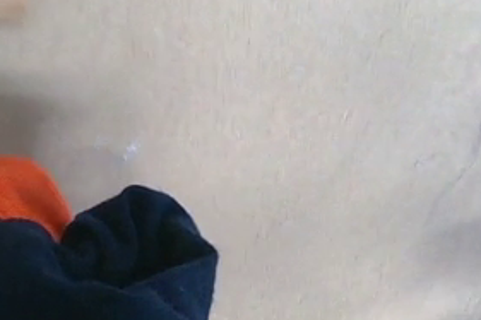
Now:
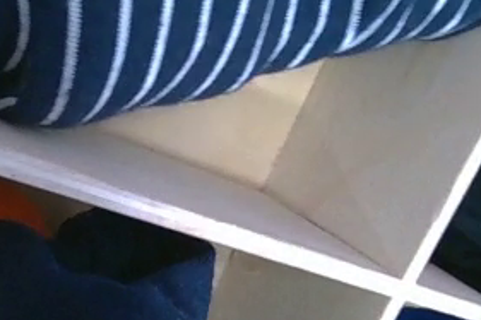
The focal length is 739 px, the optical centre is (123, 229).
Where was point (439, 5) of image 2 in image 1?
out of view
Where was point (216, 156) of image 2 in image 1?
out of view
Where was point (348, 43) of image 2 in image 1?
out of view
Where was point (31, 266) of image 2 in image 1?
moved
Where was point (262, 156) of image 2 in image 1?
out of view
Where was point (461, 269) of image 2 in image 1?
out of view
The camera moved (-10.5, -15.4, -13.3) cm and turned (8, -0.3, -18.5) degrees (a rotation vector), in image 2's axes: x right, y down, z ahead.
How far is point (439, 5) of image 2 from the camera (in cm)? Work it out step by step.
Match in image 1: out of view, so can't triangulate
Depth by eye ≈ 12.1 cm
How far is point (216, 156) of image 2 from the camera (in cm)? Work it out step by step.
Match in image 1: out of view, so can't triangulate
Depth by eye ≈ 16.3 cm
